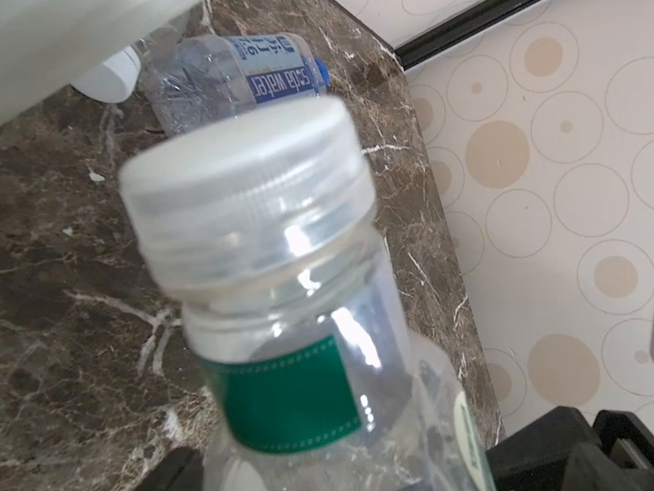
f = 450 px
Suppose the white cap at pixel (241,195) and the blue-capped bottle at pixel (210,78) were aligned directly in front of the lens, one behind the other. Which would hide the other, the white cap at pixel (241,195) or the blue-capped bottle at pixel (210,78)?
[A] the blue-capped bottle [B] the white cap
Answer: B
If someone denied that the blue-capped bottle at pixel (210,78) is nearer the camera than the white cap at pixel (241,195), would they be right or wrong?
[A] right [B] wrong
Answer: A
If the camera turned toward the blue-capped bottle at pixel (210,78) and badly overshot, from which edge of the view would the blue-capped bottle at pixel (210,78) leave, left or right?
[A] right [B] left
Answer: A
